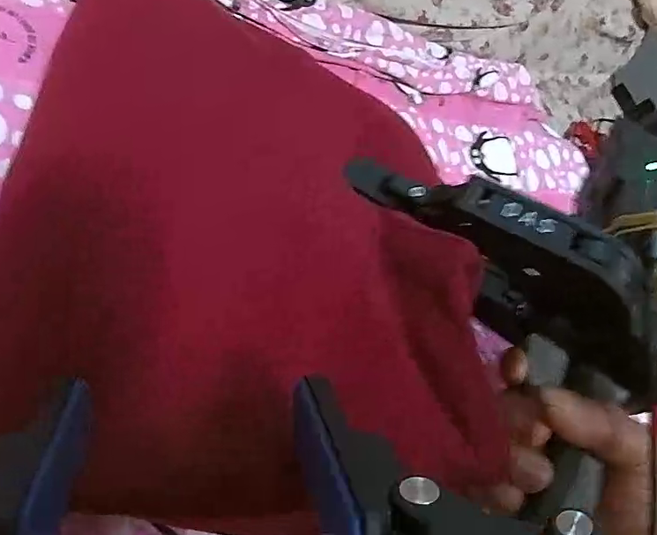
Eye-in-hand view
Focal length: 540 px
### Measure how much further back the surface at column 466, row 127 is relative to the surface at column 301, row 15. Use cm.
9.5 centimetres

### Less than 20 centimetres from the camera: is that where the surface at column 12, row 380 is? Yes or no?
Yes

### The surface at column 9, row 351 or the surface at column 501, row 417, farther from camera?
The surface at column 501, row 417

